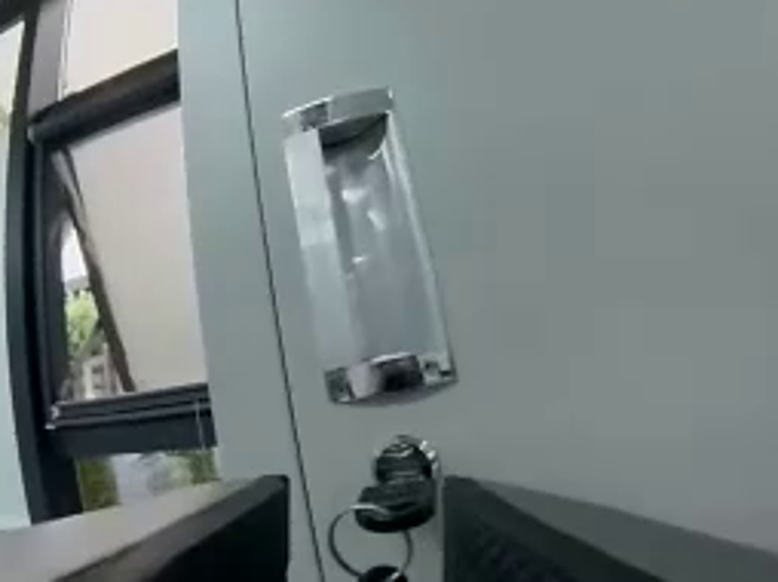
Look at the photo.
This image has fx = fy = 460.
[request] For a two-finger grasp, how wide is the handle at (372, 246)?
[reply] About 0.042 metres, judging by the image.
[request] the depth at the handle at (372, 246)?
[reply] Maybe 0.153 metres.
